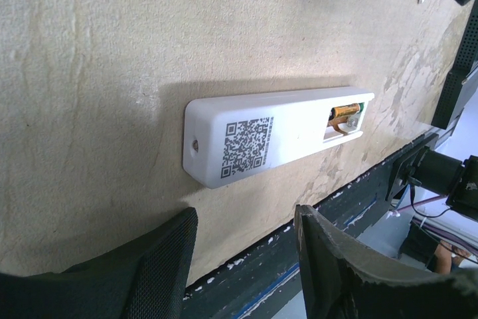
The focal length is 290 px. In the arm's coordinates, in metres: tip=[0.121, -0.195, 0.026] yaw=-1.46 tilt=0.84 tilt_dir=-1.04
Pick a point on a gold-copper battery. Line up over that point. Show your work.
Gold-copper battery: at (348, 109)
Where the gripper would land: (222, 191)
Error right in the image ≈ 0.093 m
Error up in the image ≈ 0.029 m
Image right, in the arm's axes = (cos(yaw), sin(yaw)) = (cos(-1.46), sin(-1.46)) = (0.111, -0.994)
Image up, in the arm's axes = (-sin(yaw), cos(yaw)) = (0.994, 0.111)
Move = error right × image right + error up × image up = 0.093 × (0.111, -0.994) + 0.029 × (0.994, 0.111) = (0.039, -0.089) m
New position = tip + move = (0.121, -0.195) + (0.039, -0.089) = (0.160, -0.284) m
Distance to move = √(0.039² + (-0.089)²) = 0.097 m
Lined up before the move (within 0.02 m)? 0.097 ≥ 0.02, so no
